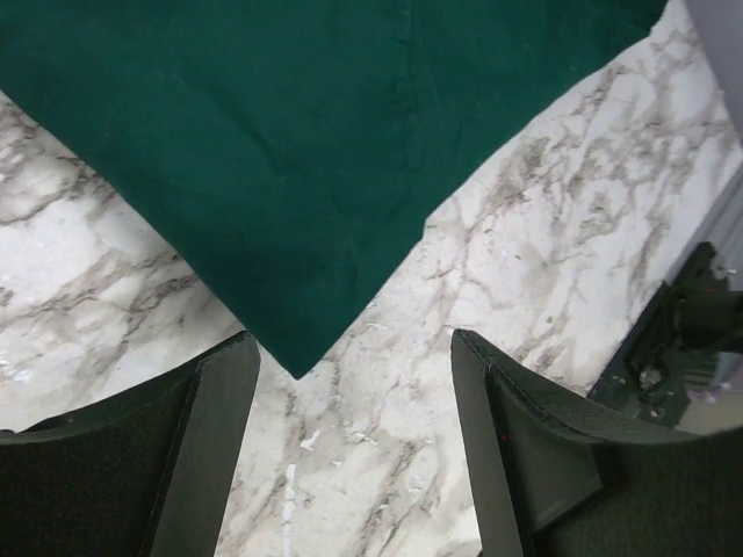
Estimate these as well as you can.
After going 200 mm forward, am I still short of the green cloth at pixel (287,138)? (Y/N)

N.

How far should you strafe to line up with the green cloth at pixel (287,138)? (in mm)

37 mm to the left.

